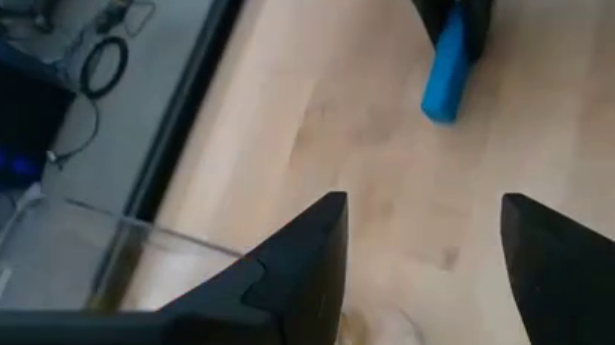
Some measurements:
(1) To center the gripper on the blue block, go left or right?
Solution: right
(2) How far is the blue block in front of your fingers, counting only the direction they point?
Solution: 7.5 inches
